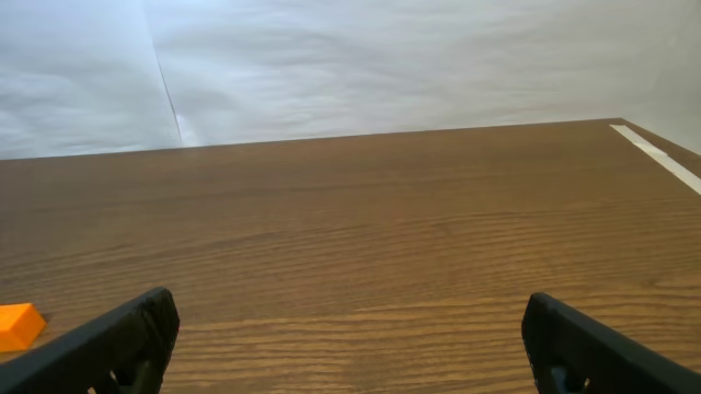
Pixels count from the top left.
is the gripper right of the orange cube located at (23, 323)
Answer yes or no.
Yes.
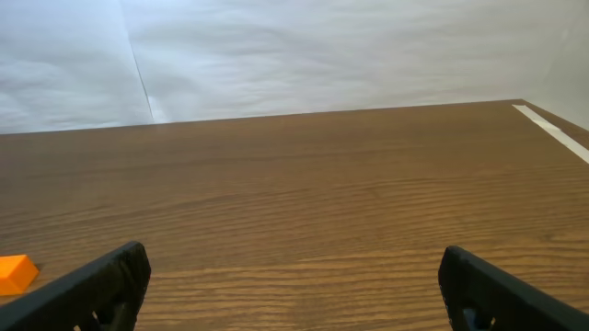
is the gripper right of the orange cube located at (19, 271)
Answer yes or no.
Yes.
